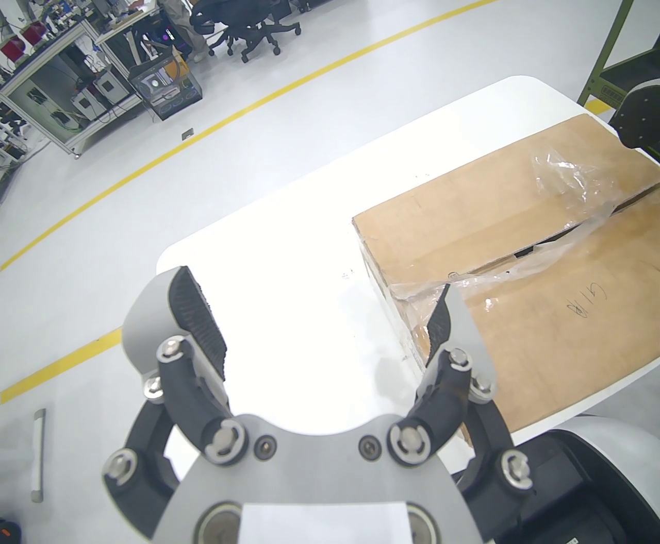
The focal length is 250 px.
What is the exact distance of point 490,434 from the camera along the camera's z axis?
74 millimetres

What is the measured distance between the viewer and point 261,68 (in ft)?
7.43

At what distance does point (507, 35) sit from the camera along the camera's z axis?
5.358 ft

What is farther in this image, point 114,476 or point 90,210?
point 90,210

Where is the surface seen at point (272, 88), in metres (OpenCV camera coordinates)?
(-0.416, -1.591, 2.043)

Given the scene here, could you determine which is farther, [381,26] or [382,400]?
[381,26]

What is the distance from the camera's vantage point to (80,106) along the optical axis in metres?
2.26

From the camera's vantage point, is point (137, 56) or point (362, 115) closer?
point (362, 115)

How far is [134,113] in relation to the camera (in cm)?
259.7

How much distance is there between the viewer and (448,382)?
78 mm

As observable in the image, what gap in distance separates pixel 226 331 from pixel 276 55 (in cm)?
292.2

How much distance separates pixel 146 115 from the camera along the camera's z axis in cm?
249.2

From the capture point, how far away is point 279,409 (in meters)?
0.38

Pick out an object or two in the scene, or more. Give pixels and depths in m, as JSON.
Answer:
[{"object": "box", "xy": [541, 267], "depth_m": 0.213}]

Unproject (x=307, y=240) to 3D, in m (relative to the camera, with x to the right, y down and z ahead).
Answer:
(-0.028, -0.069, 0.499)

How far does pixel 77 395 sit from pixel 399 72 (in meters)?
2.88

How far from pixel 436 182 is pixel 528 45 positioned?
237.5cm

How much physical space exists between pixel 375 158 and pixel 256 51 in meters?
2.95
